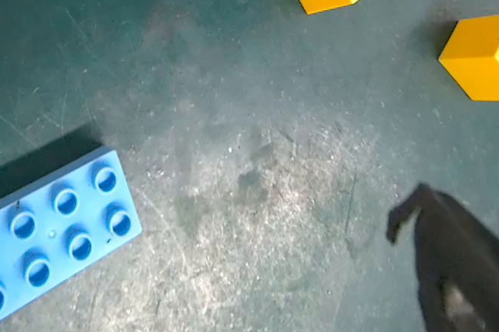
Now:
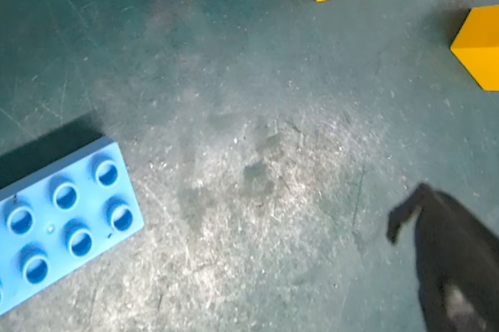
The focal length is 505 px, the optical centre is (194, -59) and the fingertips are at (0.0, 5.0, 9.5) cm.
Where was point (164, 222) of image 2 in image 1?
[162, 229]
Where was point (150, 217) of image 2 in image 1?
[148, 224]
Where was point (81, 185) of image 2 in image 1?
[81, 192]
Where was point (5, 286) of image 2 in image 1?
[8, 290]
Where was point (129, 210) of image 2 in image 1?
[128, 216]
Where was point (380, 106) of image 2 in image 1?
[371, 116]
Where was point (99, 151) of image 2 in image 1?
[98, 159]
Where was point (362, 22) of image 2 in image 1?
[352, 34]
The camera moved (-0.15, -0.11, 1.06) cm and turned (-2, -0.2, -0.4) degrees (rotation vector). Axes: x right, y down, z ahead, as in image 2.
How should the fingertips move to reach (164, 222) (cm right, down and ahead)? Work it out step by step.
Match in image 1: (162, 229)
Lens distortion: small
Without the rotation = (162, 229) rotated by (2, 0.2, 0.4) degrees = (162, 206)
Shift in y = 206 − 222 = -16 px
Pixels from centre = 206 − (-59) = 265 px
Depth = (focal length × move down − pixels from centre × move ahead) / shift = (505 × (-0.11) − 265 × 1.06) / (-16) = (-55.55 − 280.9) / (-16) = -336.45 / (-16) = 21.0 cm
Right of the camera ≈ -1.2 cm
Down from the camera ≈ 11.0 cm
From the fingertips = (right, down, depth) − fingertips = (-1.2, 11.0, 21.0) − (0.0, 5.0, 9.5) = (-1.2, 6.0, 11.5) cm
Would closing now pinch that exact spot? no
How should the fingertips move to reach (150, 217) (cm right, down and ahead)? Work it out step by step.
Match in image 1: (148, 224)
Lens distortion: small
Without the rotation = (148, 224) rotated by (2, 0.2, 0.4) degrees = (149, 201)
Shift in y = 201 − 217 = -16 px
Pixels from centre = 201 − (-59) = 260 px
Depth = (focal length × move down − pixels from centre × move ahead) / shift = (505 × (-0.11) − 260 × 1.06) / (-16) = (-55.55 − 275.6) / (-16) = -331.15 / (-16) = 20.7 cm
Right of the camera ≈ -1.8 cm
Down from the camera ≈ 10.6 cm
From the fingertips = (right, down, depth) − fingertips = (-1.8, 10.6, 20.7) − (0.0, 5.0, 9.5) = (-1.8, 5.6, 11.2) cm
Would closing now pinch that exact spot? no
